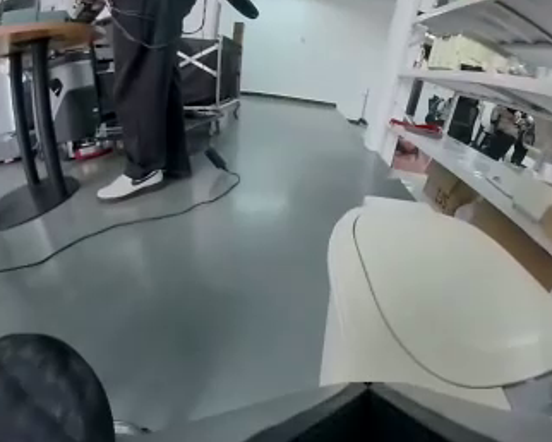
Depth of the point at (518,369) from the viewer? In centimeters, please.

9.6 cm

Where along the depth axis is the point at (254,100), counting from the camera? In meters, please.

4.439 m

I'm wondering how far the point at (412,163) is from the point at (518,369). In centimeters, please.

246.4 cm

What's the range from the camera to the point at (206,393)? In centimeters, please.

47.8 cm

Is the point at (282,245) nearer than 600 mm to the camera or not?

no

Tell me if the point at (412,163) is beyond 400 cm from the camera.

no

